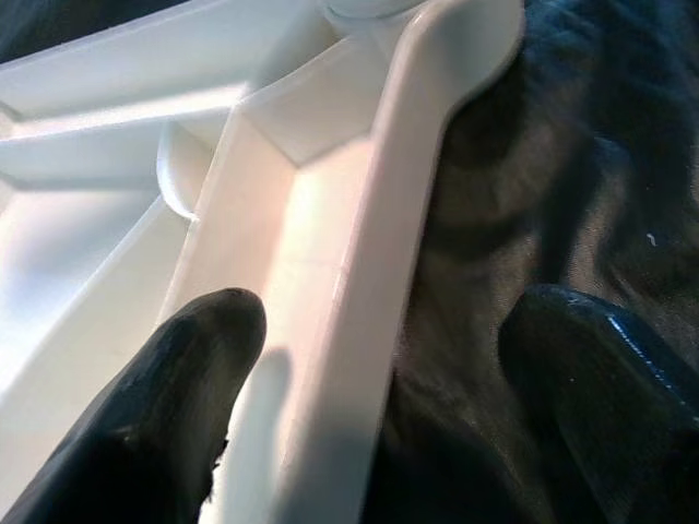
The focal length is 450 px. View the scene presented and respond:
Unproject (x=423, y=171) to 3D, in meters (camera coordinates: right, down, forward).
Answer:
(0.019, -0.024, 0.121)

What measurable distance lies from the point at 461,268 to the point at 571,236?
28mm

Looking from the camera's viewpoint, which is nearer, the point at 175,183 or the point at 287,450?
the point at 287,450

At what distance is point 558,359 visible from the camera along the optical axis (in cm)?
8.2

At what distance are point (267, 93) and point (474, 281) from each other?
0.09 m

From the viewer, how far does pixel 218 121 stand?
0.507 ft

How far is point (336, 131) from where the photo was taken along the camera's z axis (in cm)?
15.3

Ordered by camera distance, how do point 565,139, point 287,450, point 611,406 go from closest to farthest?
point 611,406, point 287,450, point 565,139

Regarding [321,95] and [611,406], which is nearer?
[611,406]

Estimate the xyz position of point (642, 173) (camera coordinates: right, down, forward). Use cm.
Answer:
(7.1, -2.2, 10.9)

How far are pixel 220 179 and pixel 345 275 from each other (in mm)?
67

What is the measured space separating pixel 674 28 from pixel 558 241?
0.226 feet

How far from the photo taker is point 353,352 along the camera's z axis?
3.85 inches

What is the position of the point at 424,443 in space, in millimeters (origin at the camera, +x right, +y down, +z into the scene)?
(17, 43, 104)

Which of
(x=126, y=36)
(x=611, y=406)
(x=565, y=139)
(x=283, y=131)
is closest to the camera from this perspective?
(x=611, y=406)

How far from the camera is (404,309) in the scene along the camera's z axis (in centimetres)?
11.3

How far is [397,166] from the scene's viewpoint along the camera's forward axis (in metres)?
0.11

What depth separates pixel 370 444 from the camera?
0.338ft

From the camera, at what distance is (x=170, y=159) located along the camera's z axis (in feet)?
0.51

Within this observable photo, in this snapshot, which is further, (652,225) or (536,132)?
(536,132)

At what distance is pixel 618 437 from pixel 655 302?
38mm

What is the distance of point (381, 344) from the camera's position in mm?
105

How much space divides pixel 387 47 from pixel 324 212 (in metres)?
0.05
